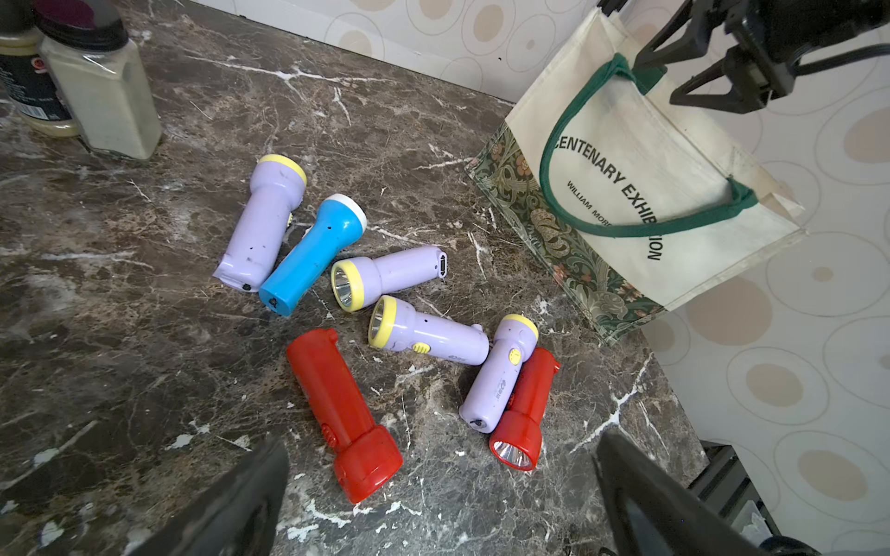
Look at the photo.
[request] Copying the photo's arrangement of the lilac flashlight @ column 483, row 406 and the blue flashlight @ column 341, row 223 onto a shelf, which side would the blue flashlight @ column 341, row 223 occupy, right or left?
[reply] Left
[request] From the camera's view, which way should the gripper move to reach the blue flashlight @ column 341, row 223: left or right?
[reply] Left
